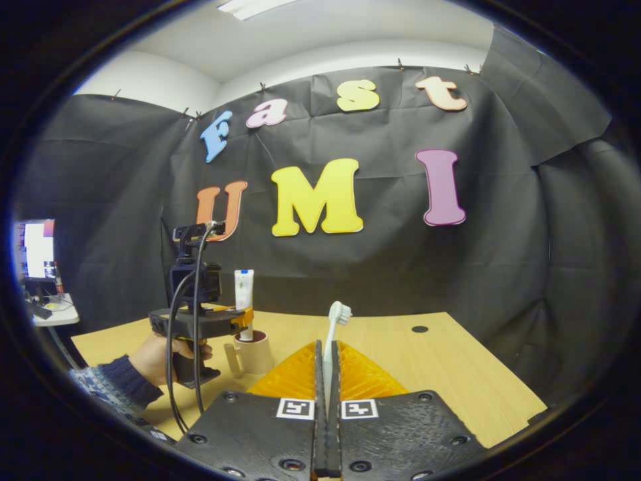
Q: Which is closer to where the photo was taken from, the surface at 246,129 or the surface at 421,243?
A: surface at 421,243
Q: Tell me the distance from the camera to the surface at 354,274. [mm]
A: 742
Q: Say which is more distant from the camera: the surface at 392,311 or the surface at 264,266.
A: surface at 264,266
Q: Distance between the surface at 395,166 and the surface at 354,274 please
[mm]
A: 472
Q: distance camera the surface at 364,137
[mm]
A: 752
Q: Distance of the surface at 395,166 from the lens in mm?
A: 696
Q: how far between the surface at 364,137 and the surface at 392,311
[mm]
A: 774
